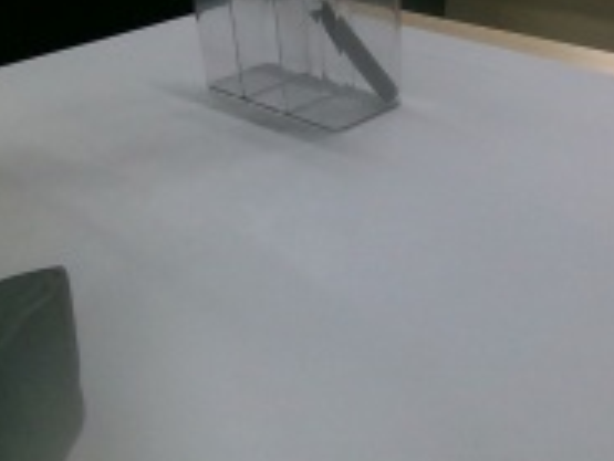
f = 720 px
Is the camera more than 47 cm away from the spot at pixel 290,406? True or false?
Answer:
false
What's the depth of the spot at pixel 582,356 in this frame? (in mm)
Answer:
235 mm
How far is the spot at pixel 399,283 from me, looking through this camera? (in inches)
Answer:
11.1 in
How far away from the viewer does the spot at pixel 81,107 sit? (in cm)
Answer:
48.1 cm
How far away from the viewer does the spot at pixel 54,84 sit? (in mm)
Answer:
525 mm
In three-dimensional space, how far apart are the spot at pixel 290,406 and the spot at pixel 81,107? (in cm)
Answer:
31.8 cm
